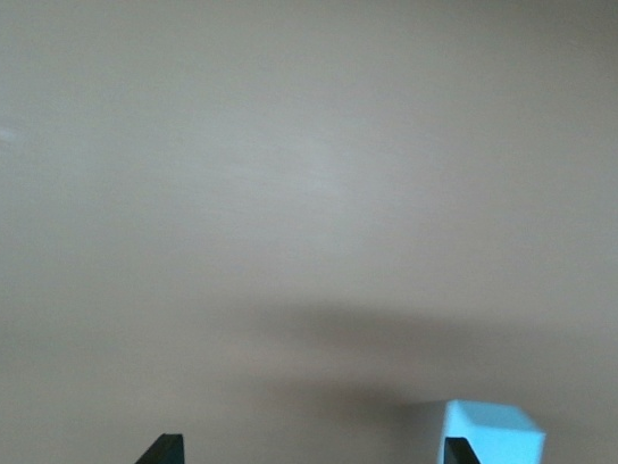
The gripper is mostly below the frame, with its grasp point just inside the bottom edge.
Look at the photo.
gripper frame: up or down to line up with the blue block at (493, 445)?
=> down
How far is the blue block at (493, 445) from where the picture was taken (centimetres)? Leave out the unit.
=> 31.9
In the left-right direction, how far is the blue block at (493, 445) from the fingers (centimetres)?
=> right 12.0
